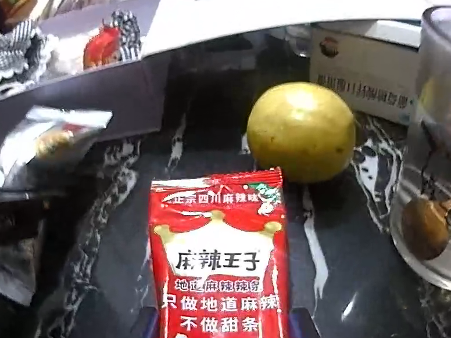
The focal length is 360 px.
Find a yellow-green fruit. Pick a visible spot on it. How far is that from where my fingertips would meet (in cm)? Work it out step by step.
Where the fingertips would meet: pixel (227, 320), depth: about 12.9 cm
Yellow-green fruit: pixel (300, 131), depth: about 16.5 cm
Forward = object depth - fingertip depth = 16.5 - 12.9 = 3.6 cm
Right of the fingertips: about 3.5 cm
Down from the fingertips: about -8.0 cm
Total distance = sqrt(forward^2 + right^2 + down^2) = sqrt(3.6^2 + 3.5^2 + (-8.0)^2) = 9.4 cm
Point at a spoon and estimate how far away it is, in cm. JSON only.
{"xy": [426, 229], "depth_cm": 13.5}
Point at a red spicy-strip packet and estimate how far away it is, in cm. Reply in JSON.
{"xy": [224, 320], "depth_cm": 11.7}
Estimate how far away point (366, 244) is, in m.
0.171
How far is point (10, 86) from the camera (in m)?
0.266
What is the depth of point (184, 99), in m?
0.279
